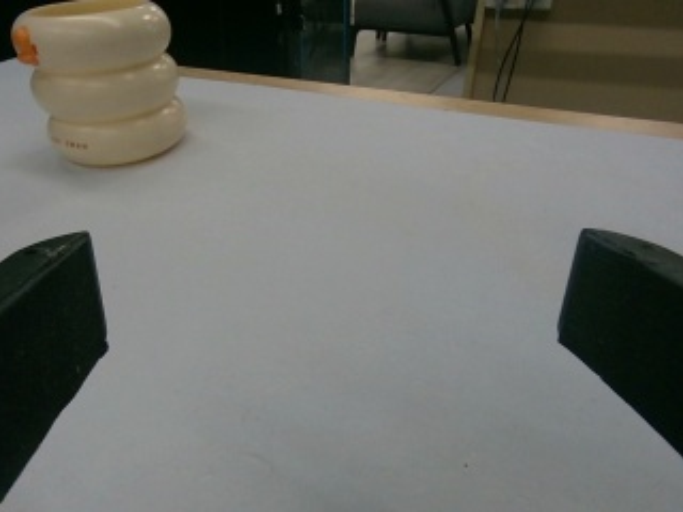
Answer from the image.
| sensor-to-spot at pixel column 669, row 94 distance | 123.9 cm. |
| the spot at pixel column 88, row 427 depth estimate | 15.2 cm. |
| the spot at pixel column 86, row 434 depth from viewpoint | 15.0 cm. |
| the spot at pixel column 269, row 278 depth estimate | 21.9 cm. |
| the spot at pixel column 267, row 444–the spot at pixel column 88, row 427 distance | 6.4 cm. |
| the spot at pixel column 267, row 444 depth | 14.9 cm. |
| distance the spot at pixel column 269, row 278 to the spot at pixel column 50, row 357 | 15.0 cm. |
